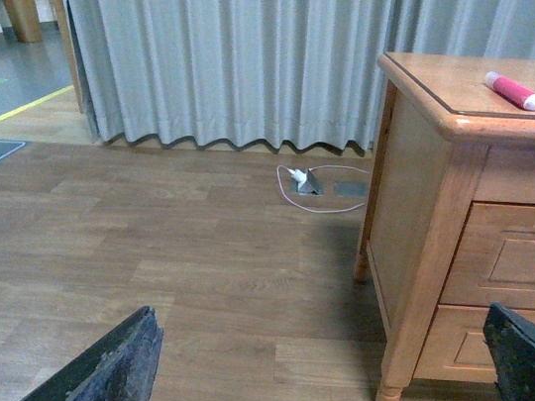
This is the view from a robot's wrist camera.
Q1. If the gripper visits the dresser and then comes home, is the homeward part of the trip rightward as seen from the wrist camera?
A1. no

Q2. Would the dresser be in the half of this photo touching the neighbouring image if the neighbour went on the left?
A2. no

